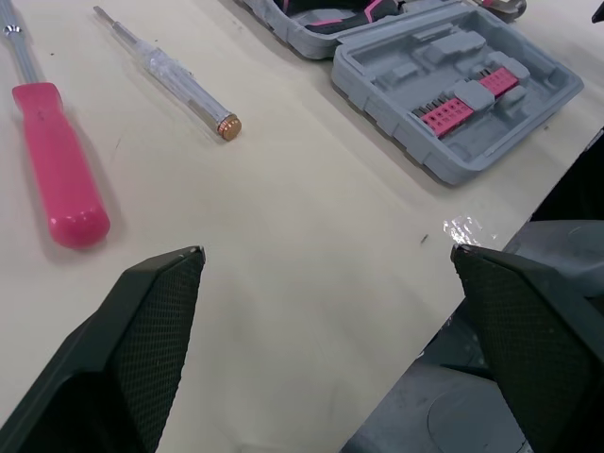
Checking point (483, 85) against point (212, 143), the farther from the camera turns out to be point (483, 85).
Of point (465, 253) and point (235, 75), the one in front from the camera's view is point (465, 253).
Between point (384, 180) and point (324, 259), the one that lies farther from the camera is point (384, 180).
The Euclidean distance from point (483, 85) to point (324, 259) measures 0.185 meters.
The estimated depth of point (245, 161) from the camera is 0.205 meters.
